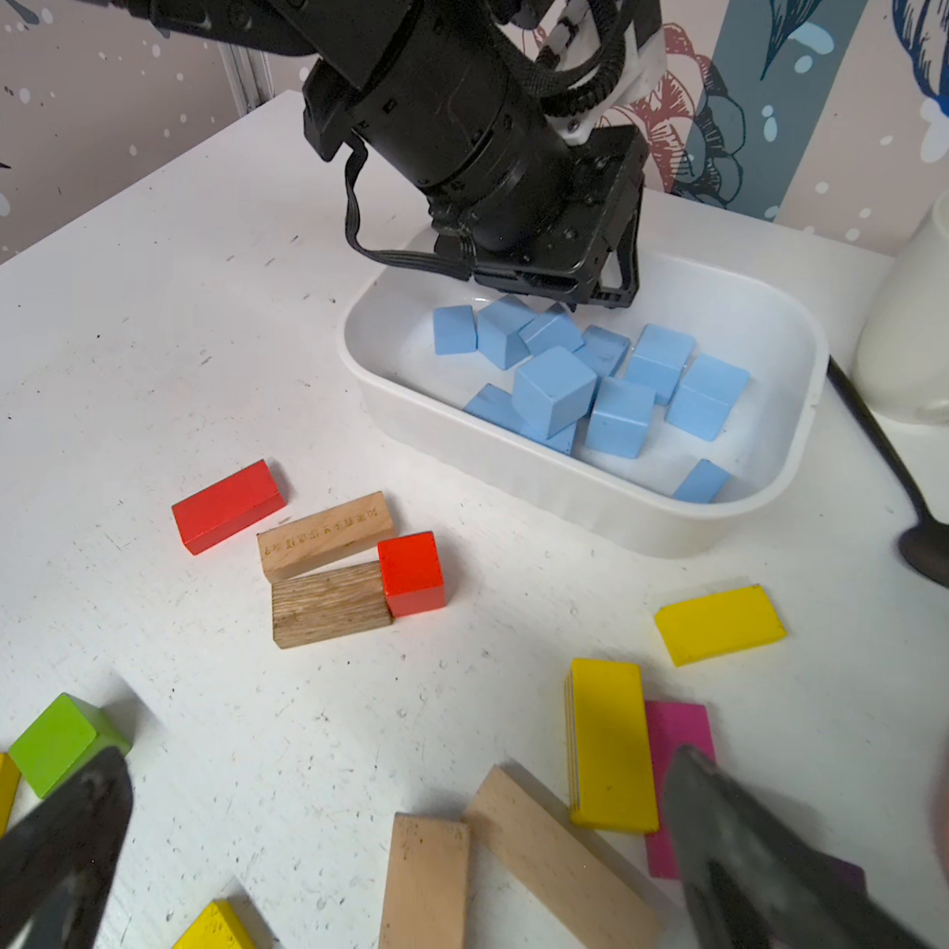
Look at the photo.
Report the horizontal and vertical correction that brings the gripper in line with the white tray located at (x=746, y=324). Roughly is fine. Say it as you would aloud. right by twenty centimetres, then up by two centimetres
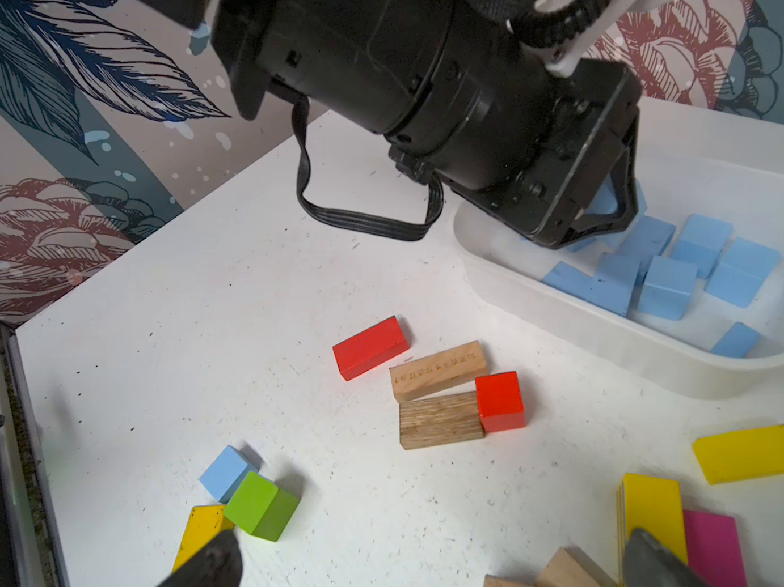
Report the horizontal and vertical correction that brings the gripper in line with the white tray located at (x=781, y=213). Roughly is fine. Say it as you would aloud. right by twenty-five centimetres, then up by four centimetres
